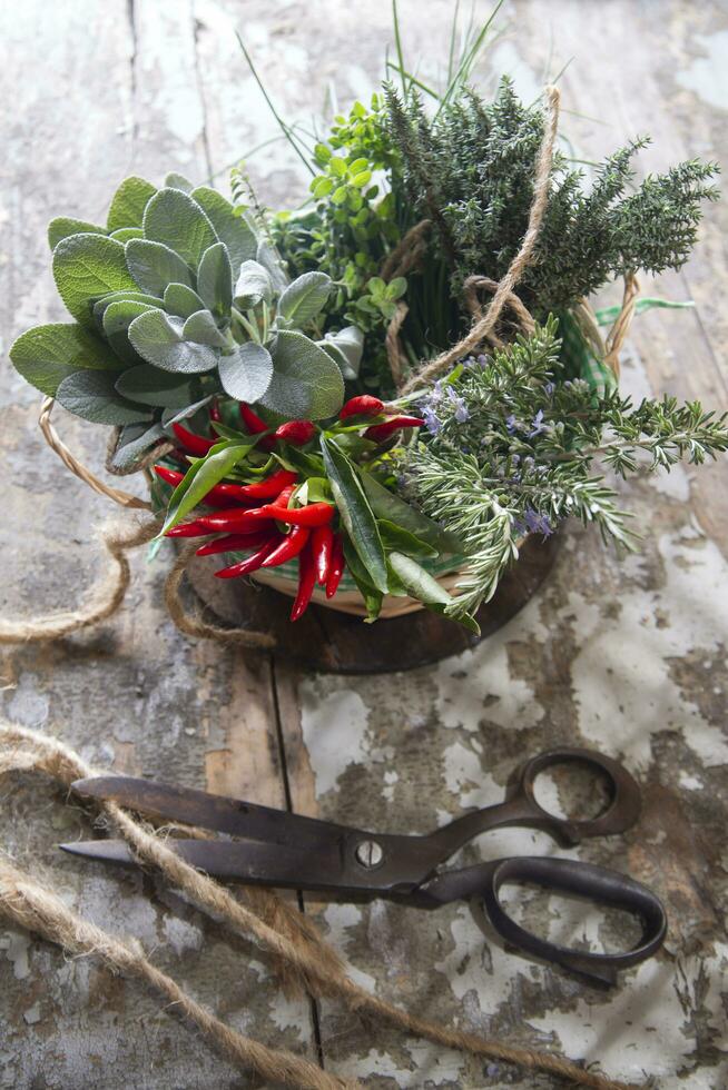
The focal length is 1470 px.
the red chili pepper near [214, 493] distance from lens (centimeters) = 56.3
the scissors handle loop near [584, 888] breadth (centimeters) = 4.2
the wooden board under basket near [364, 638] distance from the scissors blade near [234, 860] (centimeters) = 11.7
